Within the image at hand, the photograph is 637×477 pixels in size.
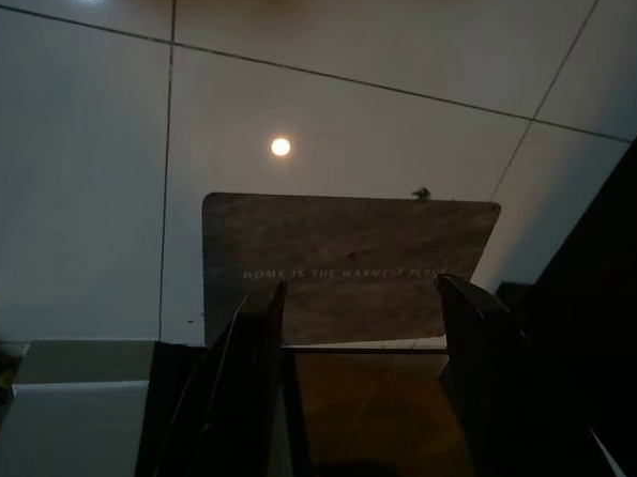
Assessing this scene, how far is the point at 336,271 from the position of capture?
2.575 feet

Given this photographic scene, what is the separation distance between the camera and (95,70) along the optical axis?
1.719ft

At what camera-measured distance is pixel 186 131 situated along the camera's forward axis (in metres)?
0.59

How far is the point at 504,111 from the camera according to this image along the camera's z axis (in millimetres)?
678

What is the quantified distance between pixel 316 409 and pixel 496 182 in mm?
546

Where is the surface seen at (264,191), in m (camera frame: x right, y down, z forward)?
(-0.081, -0.072, 0.668)

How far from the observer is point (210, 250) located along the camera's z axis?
0.72 meters

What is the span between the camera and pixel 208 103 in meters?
0.57

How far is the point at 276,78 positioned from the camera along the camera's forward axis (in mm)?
567

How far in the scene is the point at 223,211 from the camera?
2.216ft

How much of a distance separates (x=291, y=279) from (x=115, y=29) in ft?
1.50

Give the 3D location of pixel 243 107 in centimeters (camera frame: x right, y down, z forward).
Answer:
(-10.0, -17.7, 58.3)

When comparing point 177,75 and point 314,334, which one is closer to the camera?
point 177,75

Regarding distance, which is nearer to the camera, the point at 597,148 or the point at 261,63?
the point at 261,63

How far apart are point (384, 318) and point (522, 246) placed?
310 mm

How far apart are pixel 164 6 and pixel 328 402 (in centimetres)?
73.2

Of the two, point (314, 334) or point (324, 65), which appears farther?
point (314, 334)

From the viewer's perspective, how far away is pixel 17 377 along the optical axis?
737 mm

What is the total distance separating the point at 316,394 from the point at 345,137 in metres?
0.52

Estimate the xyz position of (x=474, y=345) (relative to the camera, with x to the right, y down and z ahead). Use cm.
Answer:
(3.1, 2.1, 8.5)

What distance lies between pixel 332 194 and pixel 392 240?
0.15 metres
